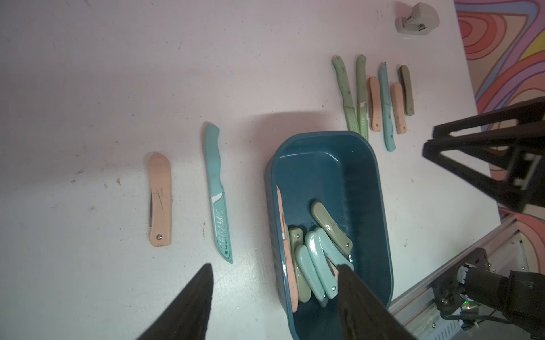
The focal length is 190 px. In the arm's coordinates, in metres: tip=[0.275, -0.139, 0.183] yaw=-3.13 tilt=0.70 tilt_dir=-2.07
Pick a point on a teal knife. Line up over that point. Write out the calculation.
Teal knife: at (216, 191)
Spot straight below the gripper: (225, 225)
Offset right in the image ≈ -0.012 m
Offset up in the image ≈ 0.040 m
Image right, in the arm's axes = (cos(yaw), sin(yaw)) = (cos(-3.13), sin(-3.13)) = (-1.000, -0.012)
Image up, in the arm's axes = (-sin(yaw), cos(yaw)) = (0.012, -1.000)
Move = offset right * image right + offset up * image up = -0.012 * (-1.000, -0.012) + 0.040 * (0.012, -1.000) = (0.012, -0.040) m
Target = tip + move = (0.275, -0.139) + (0.012, -0.040) = (0.287, -0.179) m
Length of the move = sqrt(0.012^2 + (-0.040)^2) = 0.042 m
Lined up already (within 0.02 m)? 0.042 >= 0.02, so no
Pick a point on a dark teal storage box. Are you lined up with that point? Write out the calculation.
Dark teal storage box: at (322, 167)
Spot straight below the gripper: (225, 225)
Offset right in the image ≈ 0.148 m
Offset up in the image ≈ 0.077 m
Image right, in the arm's axes = (cos(yaw), sin(yaw)) = (cos(-3.13), sin(-3.13)) = (-1.000, -0.012)
Image up, in the arm's axes = (-sin(yaw), cos(yaw)) = (0.012, -1.000)
Move = offset right * image right + offset up * image up = 0.148 * (-1.000, -0.012) + 0.077 * (0.012, -1.000) = (-0.147, -0.079) m
Target = tip + move = (0.275, -0.139) + (-0.147, -0.079) = (0.128, -0.218) m
Length of the move = sqrt((-0.147)^2 + (-0.079)^2) = 0.167 m
Lined up (within 0.02 m)? 0.167 >= 0.02, so no
